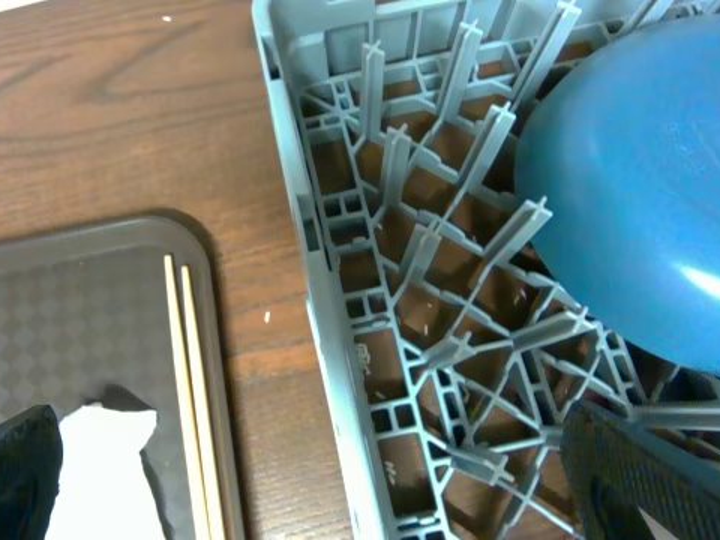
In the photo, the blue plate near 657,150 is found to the right of the gripper.
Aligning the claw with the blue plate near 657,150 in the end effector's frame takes 0.15 metres right and 0.03 metres up.
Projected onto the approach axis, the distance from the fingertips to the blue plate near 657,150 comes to 0.15 metres.
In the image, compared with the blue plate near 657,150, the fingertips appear lower.
